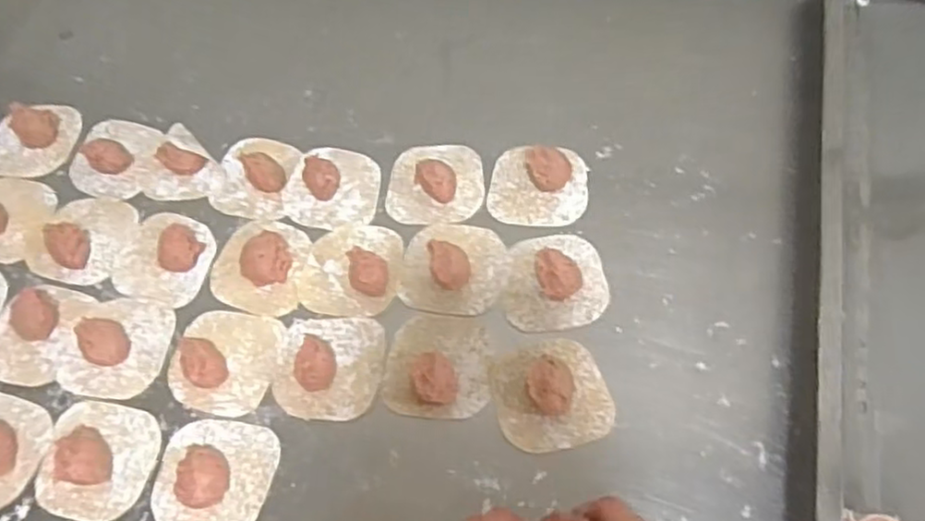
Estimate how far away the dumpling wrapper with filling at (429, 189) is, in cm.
58.2
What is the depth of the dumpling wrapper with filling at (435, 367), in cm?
50.4
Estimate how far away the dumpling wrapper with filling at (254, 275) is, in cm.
55.3
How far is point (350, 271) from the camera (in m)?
0.53
